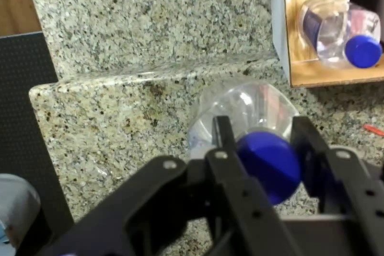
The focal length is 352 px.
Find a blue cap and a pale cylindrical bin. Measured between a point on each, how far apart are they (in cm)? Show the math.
Blue cap: at (270, 165), depth ≈ 14.7 cm
Pale cylindrical bin: at (7, 201), depth ≈ 164.8 cm
Difference across the image ≈ 102.0 cm
Depth difference = 164.8 − 14.7 = 150.1 cm
Total distance = √(difference across the image² + depth difference²) = √(102.0² + 150.1²) = 181.5 cm
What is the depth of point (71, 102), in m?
0.64
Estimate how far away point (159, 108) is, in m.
0.63
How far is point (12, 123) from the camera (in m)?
1.69
